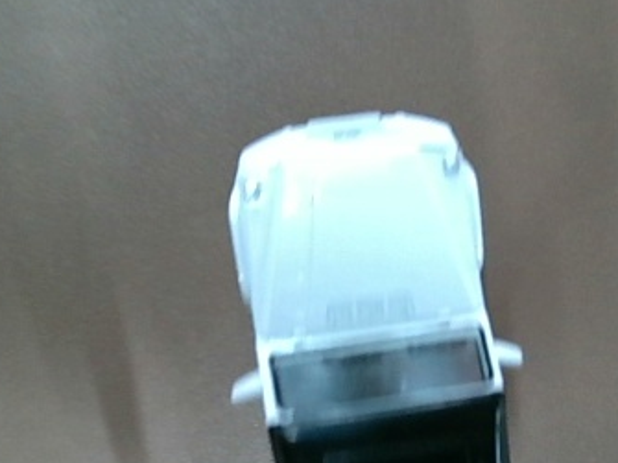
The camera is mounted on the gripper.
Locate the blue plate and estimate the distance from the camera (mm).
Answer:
Not in frame.
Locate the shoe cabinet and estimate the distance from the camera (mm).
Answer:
Shoe cabinet not visible.
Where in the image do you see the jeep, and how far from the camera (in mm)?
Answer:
(366,419), 120 millimetres
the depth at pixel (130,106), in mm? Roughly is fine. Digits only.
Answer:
167
